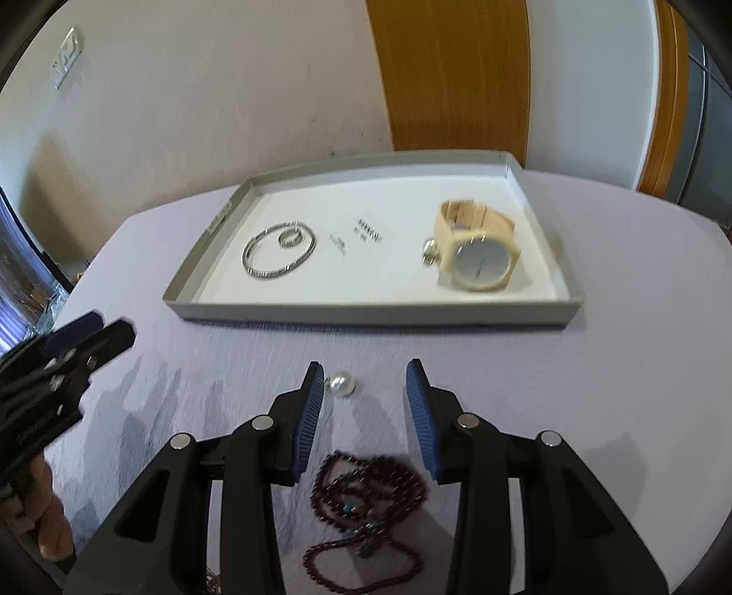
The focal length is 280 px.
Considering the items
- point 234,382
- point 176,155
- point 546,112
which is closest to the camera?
point 234,382

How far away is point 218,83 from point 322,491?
44.5 cm

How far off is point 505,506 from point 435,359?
10.9 cm

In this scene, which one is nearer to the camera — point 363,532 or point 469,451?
point 469,451

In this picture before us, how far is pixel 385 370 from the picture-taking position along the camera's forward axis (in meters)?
0.15

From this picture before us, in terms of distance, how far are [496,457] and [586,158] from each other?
0.38 metres

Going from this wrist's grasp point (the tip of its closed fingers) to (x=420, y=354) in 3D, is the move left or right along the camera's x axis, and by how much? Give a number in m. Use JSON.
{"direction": "right", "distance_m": 0.029}

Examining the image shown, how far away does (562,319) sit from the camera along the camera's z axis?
0.451 feet

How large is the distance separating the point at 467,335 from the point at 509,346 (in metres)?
0.03

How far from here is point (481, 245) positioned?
14.9 centimetres

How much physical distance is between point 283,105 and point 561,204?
1.117 feet

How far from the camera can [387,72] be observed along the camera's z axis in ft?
0.74

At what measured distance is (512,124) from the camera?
0.24m

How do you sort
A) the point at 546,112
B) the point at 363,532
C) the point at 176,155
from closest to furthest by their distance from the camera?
the point at 363,532
the point at 546,112
the point at 176,155

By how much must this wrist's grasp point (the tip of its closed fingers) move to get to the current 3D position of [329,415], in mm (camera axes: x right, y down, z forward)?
(-21, 26, 13)

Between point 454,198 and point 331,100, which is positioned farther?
point 331,100

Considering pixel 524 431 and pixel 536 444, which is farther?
pixel 524 431

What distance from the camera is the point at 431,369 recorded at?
0.15 metres

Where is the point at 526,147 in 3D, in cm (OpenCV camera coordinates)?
(18.7, -17.7, 25.7)

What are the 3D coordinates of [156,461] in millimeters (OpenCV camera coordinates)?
(-58, 45, 52)

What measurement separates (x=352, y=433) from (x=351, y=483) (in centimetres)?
2.7

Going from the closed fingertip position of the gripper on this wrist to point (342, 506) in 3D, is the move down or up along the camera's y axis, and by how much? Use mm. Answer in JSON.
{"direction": "down", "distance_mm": 64}

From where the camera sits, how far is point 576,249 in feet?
0.59

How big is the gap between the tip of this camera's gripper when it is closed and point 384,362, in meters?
0.03

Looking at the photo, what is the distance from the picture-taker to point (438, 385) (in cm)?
14.3

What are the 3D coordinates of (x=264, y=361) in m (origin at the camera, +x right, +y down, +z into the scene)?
(-0.066, 0.040, 0.171)

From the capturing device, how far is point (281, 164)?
36.1 centimetres
